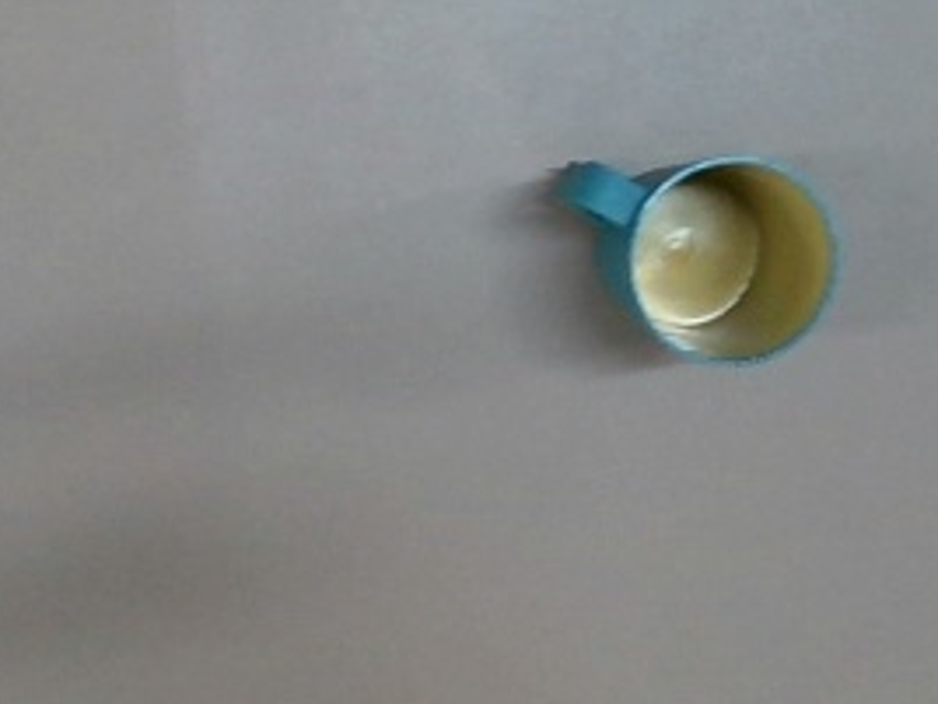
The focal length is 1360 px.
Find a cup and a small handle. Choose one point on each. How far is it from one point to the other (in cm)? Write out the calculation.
Cup: pixel (719, 246), depth ~ 61.0 cm
Small handle: pixel (603, 194), depth ~ 57.5 cm
Difference in the image plane ~ 6.2 cm
Depth difference = 61.0 - 57.5 = 3.5 cm
Distance = sqrt(difference in the image plane**2 + depth difference**2) = sqrt(6.2**2 + 3.5**2) = 7.1 cm
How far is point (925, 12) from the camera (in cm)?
59.8
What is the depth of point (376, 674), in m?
0.654
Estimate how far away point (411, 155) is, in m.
0.614
